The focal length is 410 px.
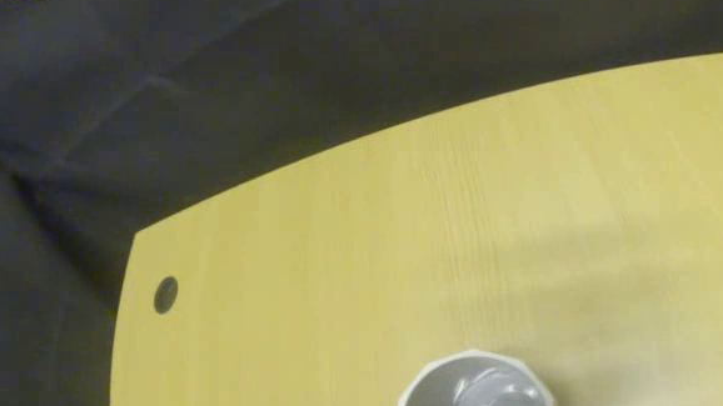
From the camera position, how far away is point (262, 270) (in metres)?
0.422

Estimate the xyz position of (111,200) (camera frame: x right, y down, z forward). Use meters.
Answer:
(-0.531, -0.035, 0.761)

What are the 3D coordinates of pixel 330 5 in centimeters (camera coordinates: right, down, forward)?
(-4.4, -26.2, 42.8)

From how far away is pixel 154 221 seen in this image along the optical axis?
0.823m

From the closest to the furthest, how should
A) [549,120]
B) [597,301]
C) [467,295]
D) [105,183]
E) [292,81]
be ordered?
1. [597,301]
2. [467,295]
3. [549,120]
4. [292,81]
5. [105,183]

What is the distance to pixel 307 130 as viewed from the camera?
585 mm

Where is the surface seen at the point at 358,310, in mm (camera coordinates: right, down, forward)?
(-4, 103, 342)

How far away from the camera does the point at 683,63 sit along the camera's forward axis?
34.1 cm

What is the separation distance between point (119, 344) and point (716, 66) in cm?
86.8

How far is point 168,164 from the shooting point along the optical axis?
0.688 metres

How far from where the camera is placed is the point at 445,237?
0.346 metres

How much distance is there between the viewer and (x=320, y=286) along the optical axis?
37.5cm

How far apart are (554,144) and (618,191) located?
0.084 metres

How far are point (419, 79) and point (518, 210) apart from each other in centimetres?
25.3

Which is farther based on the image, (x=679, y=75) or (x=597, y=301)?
(x=679, y=75)

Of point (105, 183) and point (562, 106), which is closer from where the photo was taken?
point (562, 106)

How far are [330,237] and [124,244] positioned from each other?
2.167 feet

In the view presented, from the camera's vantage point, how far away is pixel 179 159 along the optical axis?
0.674 meters

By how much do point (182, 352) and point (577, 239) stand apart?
429 millimetres

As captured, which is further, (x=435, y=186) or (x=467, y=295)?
(x=435, y=186)

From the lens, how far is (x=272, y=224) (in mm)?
458

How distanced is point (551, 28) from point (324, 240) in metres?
0.370

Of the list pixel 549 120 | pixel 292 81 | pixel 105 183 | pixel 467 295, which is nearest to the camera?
pixel 467 295
